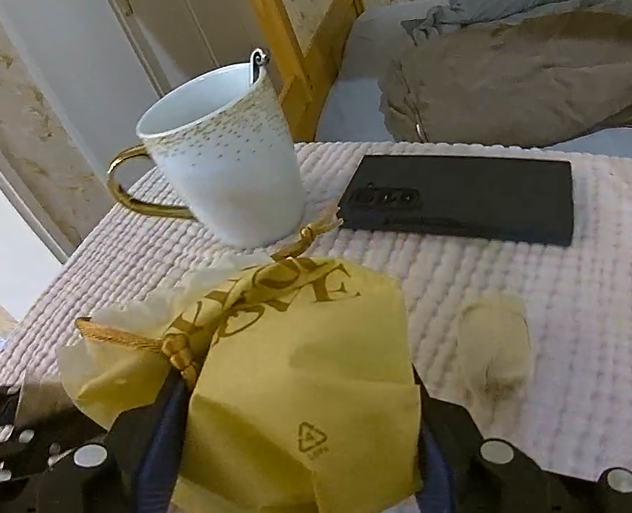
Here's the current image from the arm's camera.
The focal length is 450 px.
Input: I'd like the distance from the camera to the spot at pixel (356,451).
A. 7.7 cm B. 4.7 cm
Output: A
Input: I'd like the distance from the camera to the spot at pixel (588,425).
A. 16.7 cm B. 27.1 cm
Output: A
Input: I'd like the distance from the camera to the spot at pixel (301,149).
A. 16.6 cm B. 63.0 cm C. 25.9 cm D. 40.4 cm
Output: D
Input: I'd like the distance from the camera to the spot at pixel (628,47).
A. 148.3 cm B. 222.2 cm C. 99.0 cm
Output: C
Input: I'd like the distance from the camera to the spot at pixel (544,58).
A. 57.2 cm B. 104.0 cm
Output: B
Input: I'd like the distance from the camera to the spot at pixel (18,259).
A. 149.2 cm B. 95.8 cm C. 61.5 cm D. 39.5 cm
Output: B
